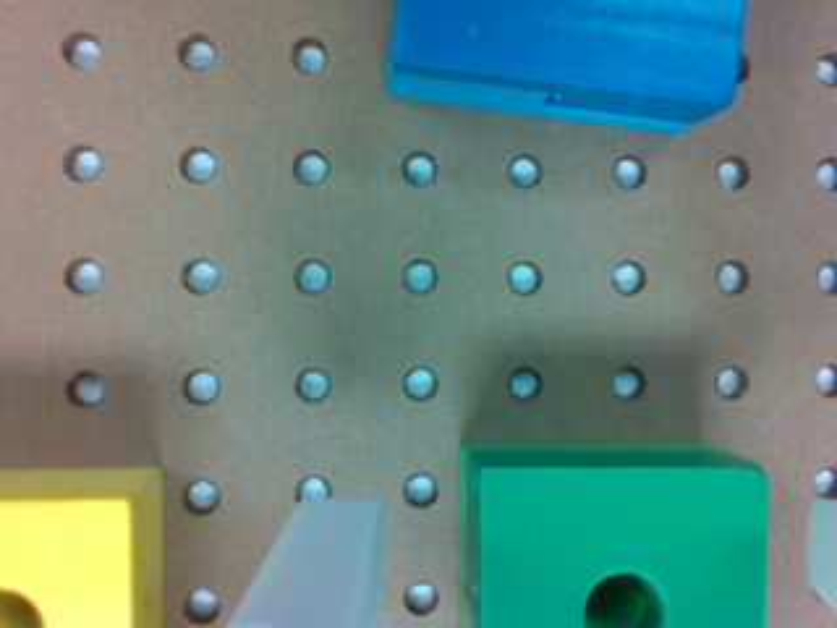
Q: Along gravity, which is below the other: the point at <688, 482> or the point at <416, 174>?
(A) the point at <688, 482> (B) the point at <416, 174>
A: B
